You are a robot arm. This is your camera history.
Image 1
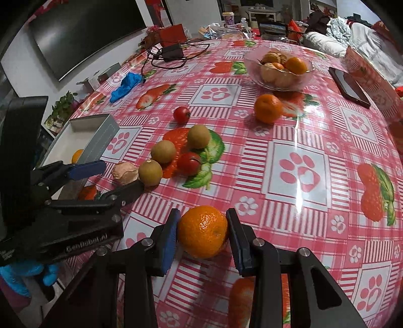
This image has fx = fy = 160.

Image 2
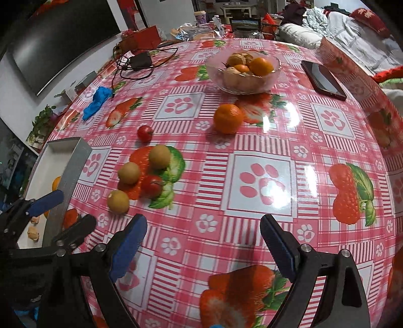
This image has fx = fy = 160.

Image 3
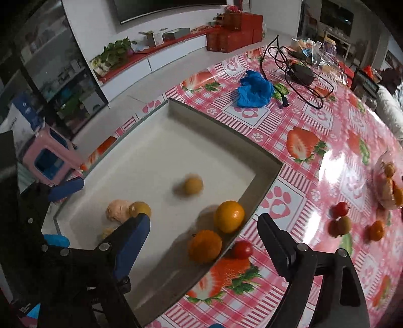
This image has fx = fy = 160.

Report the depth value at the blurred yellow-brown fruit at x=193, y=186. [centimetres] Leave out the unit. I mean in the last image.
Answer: 19
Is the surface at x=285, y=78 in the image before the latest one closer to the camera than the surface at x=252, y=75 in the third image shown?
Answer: yes
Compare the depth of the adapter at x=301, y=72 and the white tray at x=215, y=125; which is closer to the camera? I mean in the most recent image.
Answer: white tray
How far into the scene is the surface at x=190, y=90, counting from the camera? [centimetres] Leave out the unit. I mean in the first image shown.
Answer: 25
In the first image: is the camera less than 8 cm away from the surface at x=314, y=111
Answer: no
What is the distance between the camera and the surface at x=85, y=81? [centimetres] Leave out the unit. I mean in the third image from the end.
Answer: 117
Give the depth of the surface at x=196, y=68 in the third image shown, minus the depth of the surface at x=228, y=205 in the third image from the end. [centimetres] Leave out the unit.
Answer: 121
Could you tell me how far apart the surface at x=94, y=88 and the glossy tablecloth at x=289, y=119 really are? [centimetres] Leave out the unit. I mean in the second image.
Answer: 56
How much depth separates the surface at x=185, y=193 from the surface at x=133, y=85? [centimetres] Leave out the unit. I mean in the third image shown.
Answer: 106
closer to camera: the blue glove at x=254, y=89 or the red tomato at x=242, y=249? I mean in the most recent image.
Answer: red tomato
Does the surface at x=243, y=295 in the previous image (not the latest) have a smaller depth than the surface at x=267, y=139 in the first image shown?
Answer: yes
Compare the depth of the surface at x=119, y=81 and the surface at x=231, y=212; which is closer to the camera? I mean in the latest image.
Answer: surface at x=231, y=212
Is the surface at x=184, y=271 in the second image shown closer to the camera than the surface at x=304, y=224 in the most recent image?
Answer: yes
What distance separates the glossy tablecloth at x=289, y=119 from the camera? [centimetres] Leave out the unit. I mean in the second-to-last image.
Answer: 18
